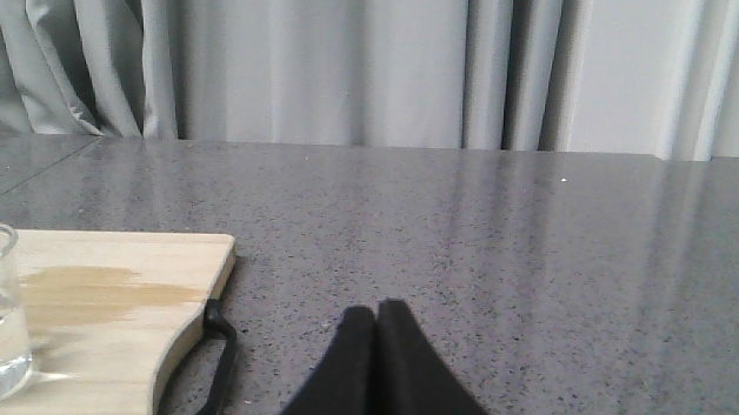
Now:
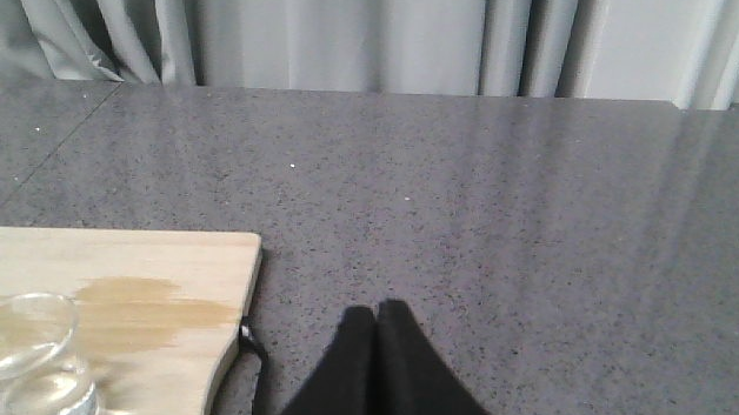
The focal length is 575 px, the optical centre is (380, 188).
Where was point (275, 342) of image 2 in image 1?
[246, 330]
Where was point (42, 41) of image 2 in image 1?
[25, 96]
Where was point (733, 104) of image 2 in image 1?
[714, 156]
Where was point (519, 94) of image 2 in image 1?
[502, 148]
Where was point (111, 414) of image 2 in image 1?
[44, 376]
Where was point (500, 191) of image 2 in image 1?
[489, 214]
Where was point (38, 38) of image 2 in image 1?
[21, 92]
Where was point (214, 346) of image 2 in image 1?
[175, 320]
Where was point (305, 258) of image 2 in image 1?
[282, 263]
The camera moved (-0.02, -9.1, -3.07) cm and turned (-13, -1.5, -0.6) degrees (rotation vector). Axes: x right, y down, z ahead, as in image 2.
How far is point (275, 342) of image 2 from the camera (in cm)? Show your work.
Same point in image 1: (246, 330)
Lens distortion: small
With the camera's turn undone = (246, 330) rotated by (13, 1.5, 0.6) degrees = (265, 195)
Parallax in y = 195 - 342 = -147 px
Pixels from centre = 195 - 188 = 7 px
Depth = (focal length * move down - pixels from centre * move ahead) / parallax = (575 * (-9.1) - 7 * (-3.07)) / (-147) = (-5232.5 - (-21.49)) / (-147) = -5211.01 / (-147) = 35.4 cm
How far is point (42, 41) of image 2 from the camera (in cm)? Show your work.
Same point in image 1: (25, 96)
Lens distortion: small
With the camera's turn undone = (25, 96) rotated by (13, 1.5, 0.6) degrees = (25, -47)
Parallax in y = -47 - 41 = -88 px
Pixels from centre = -47 - 188 = -235 px
Depth = (focal length * move down - pixels from centre * move ahead) / parallax = (575 * (-9.1) - (-235) * (-3.07)) / (-88) = (-5232.5 - 721.45) / (-88) = -5953.95 / (-88) = 67.7 cm
